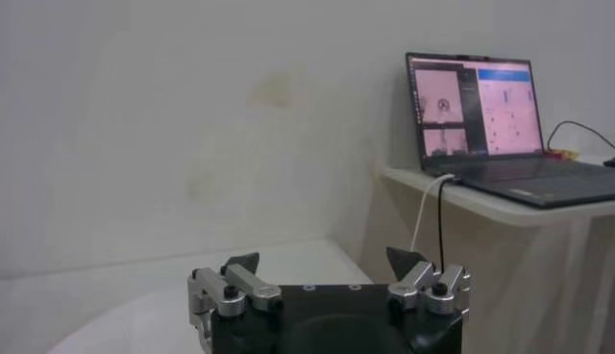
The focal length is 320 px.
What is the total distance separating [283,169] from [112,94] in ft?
1.134

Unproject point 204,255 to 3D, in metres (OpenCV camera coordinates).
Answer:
(-0.215, 0.147, 0.643)

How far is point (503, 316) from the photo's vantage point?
3.216 feet

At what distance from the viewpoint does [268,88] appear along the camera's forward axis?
2.112ft

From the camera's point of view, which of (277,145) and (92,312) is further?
(277,145)

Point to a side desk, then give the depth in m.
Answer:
(480, 202), 0.463 m

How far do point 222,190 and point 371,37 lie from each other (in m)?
0.465

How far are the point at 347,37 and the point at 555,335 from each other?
1.218 metres

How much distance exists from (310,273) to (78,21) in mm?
585

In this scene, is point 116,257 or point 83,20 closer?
point 83,20

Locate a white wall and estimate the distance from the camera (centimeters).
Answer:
(191, 116), 60.6 centimeters

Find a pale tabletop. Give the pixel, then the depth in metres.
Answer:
[144, 325], 0.419 metres

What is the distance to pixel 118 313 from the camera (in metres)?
0.427

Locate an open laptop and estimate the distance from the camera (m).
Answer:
(480, 120), 0.727 m

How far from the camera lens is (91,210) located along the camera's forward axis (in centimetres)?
57.9

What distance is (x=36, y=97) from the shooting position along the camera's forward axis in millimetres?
522

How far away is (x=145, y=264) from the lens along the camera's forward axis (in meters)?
0.599

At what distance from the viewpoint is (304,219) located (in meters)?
0.723

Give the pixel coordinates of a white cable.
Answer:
[420, 214]

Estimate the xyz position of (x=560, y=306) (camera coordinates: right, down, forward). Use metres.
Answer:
(0.858, 0.422, 1.072)

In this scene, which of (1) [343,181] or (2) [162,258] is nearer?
(2) [162,258]

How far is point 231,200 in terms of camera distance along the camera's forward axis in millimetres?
661
